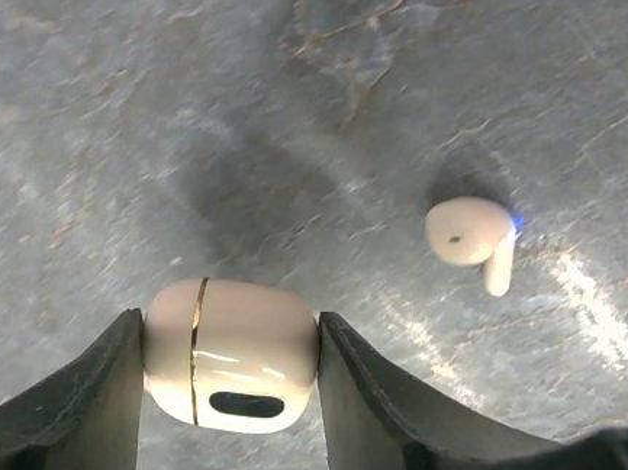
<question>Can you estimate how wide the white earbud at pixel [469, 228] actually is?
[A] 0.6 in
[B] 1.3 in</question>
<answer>[A]</answer>
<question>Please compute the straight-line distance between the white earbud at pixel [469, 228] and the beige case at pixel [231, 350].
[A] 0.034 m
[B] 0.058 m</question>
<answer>[B]</answer>
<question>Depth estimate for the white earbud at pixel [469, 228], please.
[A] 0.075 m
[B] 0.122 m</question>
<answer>[B]</answer>
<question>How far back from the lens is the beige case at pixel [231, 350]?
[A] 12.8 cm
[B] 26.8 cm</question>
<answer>[A]</answer>
